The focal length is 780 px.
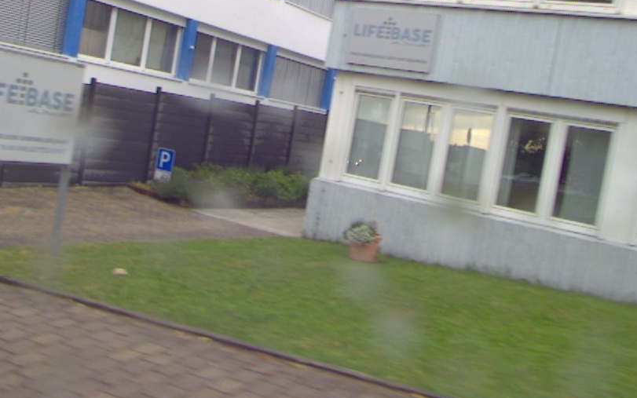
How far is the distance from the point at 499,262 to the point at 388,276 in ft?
9.75

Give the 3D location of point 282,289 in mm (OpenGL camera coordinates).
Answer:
(-386, -900, -8124)

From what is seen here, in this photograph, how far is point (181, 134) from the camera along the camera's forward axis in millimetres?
16397

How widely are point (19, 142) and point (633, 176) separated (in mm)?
8312

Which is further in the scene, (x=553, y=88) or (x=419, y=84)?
(x=419, y=84)

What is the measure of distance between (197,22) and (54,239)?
14769 mm

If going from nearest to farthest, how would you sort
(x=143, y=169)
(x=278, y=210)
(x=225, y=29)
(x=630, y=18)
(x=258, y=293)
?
1. (x=258, y=293)
2. (x=630, y=18)
3. (x=143, y=169)
4. (x=278, y=210)
5. (x=225, y=29)

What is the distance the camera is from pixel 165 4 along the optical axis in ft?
67.3

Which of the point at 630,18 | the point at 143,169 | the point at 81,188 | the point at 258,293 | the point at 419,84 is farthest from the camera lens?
the point at 143,169

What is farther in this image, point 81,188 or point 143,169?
point 143,169

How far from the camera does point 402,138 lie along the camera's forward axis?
13.1 meters

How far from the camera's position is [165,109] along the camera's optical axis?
51.6ft

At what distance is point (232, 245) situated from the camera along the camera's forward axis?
11014mm

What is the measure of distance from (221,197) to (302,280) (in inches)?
285

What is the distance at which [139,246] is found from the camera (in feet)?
31.4

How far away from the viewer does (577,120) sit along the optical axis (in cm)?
1158

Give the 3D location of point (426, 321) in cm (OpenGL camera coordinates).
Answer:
(102, -113, -764)

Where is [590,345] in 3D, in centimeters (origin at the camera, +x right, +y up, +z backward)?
(248, -129, -743)

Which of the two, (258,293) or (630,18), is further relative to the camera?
(630,18)

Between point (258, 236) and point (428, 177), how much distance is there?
9.61ft

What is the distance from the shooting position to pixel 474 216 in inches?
483

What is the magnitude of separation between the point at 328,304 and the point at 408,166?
18.9 ft

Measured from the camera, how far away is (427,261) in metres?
12.6
